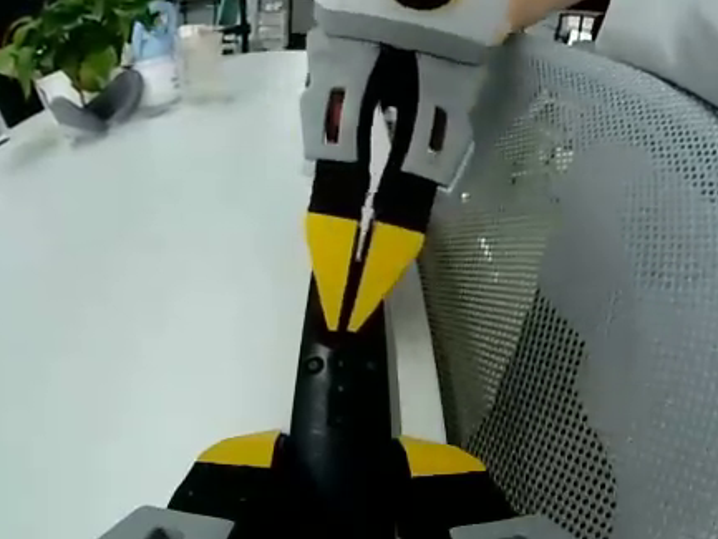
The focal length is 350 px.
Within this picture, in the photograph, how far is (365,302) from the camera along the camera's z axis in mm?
140

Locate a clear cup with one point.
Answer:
(199, 60)

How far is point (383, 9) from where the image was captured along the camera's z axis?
107mm

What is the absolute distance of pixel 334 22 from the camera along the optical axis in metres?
0.117

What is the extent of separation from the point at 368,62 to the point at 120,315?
18.5 cm

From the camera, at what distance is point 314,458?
10.2 centimetres

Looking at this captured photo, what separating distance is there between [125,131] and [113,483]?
1.680 ft

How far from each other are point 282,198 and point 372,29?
16.8cm

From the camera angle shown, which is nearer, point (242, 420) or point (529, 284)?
point (242, 420)

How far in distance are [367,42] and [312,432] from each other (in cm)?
15.7

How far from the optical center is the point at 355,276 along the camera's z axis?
0.470 feet

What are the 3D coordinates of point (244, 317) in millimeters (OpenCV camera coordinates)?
(-59, 25, 174)

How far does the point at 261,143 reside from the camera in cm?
36.1

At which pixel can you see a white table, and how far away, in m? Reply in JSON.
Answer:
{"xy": [93, 332], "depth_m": 0.152}

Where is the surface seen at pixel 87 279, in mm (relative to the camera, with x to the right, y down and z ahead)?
(-181, 7, 183)

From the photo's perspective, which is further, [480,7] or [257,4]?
[257,4]

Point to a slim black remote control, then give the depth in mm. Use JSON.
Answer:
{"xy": [342, 407], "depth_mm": 119}

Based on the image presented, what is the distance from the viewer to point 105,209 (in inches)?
9.77

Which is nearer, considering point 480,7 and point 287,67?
point 480,7

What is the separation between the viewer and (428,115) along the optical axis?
13.6cm

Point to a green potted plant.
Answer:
(82,25)
